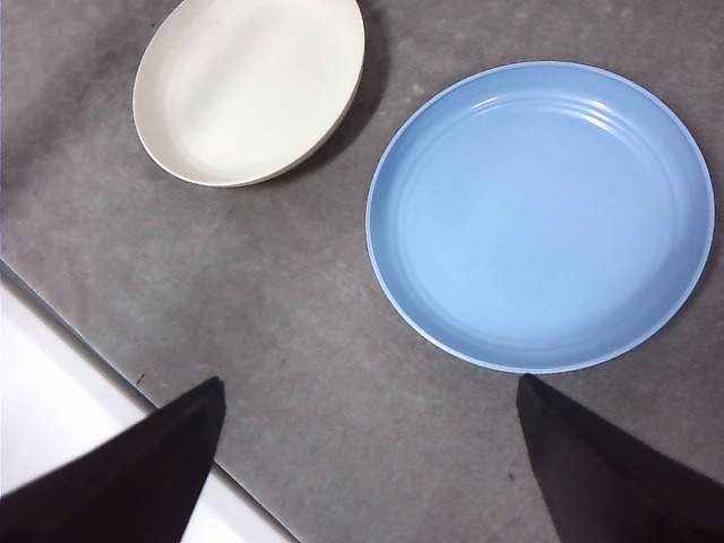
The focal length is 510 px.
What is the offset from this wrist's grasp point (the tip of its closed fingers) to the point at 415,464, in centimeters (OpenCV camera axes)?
(2.6, 8.8, 18.7)

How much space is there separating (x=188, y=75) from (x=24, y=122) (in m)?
0.184

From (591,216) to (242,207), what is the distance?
0.820ft

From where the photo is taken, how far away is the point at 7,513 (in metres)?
0.070

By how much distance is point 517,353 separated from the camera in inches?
11.76

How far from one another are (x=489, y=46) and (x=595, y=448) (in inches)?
13.71

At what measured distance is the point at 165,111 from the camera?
0.428m

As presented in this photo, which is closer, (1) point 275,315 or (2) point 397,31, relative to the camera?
(1) point 275,315

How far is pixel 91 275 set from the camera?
0.417 meters

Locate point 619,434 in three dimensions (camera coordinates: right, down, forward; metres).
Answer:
(0.044, 0.029, 0.091)

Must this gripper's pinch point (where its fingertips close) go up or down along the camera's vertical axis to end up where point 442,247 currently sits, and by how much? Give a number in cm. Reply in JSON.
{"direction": "up", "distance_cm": 4.5}

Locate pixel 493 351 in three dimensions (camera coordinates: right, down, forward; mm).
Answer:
(73, 48, 302)

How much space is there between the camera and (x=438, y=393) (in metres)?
0.318

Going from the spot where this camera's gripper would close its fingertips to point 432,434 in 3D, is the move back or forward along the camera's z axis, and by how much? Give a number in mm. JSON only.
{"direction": "forward", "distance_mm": 189}

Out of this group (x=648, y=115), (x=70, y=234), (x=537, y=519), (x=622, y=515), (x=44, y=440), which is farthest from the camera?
(x=70, y=234)

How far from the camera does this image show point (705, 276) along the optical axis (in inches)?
11.57

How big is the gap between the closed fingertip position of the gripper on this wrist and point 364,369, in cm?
21.5

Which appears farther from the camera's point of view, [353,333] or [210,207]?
[210,207]

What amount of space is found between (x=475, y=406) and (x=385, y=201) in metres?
0.144

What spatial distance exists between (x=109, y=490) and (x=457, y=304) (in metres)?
0.263

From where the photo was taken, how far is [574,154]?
329mm

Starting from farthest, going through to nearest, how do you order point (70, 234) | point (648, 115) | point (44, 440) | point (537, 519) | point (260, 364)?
point (70, 234) > point (44, 440) > point (260, 364) > point (648, 115) > point (537, 519)

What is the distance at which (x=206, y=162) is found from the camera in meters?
0.407

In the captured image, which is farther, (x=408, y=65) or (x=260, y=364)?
(x=408, y=65)

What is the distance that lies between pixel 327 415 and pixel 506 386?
115 millimetres

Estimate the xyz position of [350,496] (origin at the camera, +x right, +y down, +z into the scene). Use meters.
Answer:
(-0.013, 0.140, 0.315)

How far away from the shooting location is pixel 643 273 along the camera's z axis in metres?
0.297
